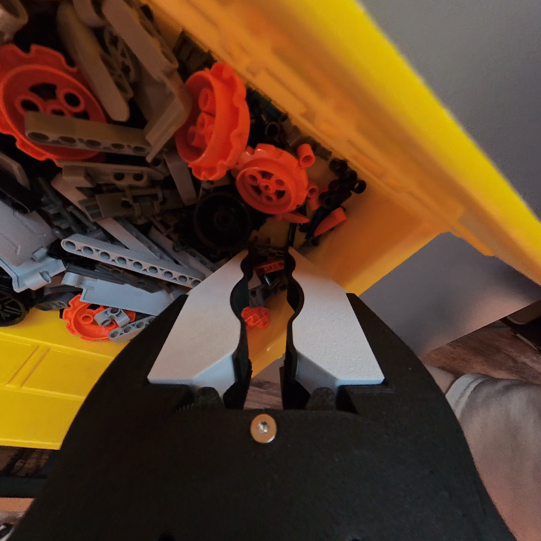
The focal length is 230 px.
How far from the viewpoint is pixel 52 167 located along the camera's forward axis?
0.108 m

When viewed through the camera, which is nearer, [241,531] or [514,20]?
[241,531]

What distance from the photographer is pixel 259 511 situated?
0.040 meters

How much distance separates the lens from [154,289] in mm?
157

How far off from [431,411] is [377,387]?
0.041ft

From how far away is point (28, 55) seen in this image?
0.079m

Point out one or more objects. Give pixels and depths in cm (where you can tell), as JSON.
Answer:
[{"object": "small orange connector", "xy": [270, 265], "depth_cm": 15.2}, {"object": "yellow bin", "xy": [366, 164]}, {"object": "black tyre", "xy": [222, 219], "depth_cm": 12.4}]

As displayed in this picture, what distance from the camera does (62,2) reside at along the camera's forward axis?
75mm

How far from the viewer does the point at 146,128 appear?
92 mm

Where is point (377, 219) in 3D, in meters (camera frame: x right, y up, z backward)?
(0.056, 0.027, -0.119)

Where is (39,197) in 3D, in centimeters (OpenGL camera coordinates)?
(-11.2, 3.5, -11.0)

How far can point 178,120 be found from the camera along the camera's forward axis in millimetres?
80

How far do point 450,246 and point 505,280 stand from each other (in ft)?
0.250

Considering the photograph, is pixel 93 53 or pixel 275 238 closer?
pixel 93 53

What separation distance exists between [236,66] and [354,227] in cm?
9.4

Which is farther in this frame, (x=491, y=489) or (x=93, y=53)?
(x=491, y=489)

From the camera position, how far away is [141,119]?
0.101 metres

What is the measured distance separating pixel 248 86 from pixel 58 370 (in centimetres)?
19.8
